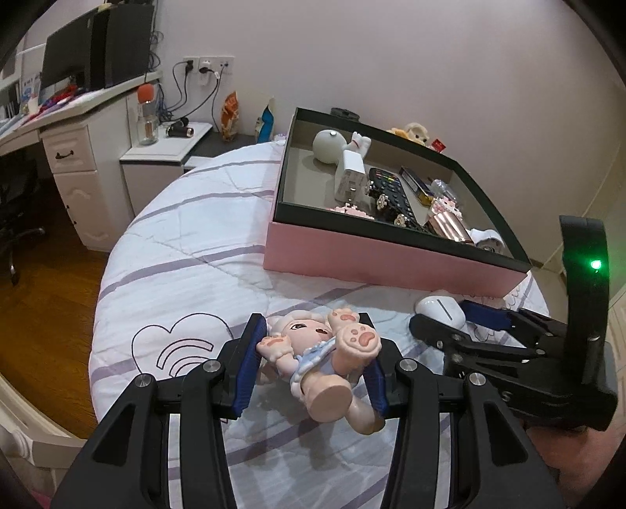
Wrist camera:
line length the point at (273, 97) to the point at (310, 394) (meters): 1.146
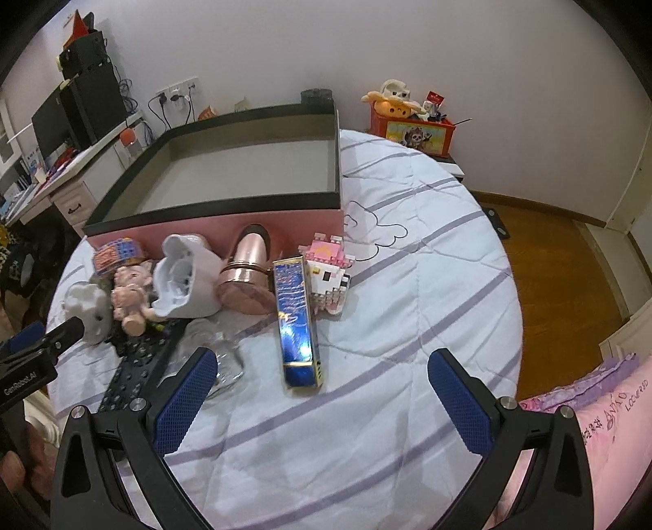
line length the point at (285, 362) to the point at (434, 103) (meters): 1.200
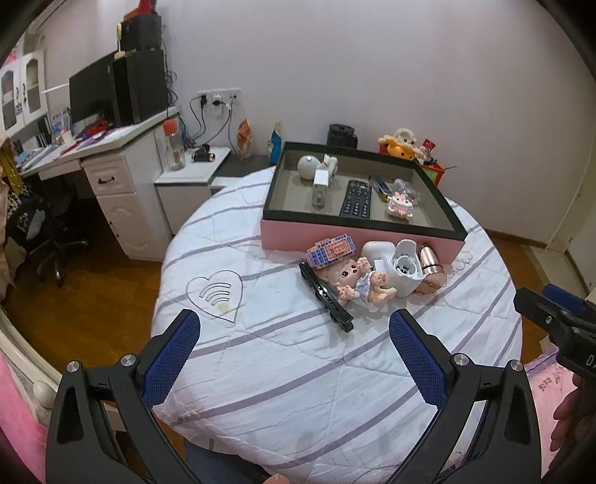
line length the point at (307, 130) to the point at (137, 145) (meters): 0.856
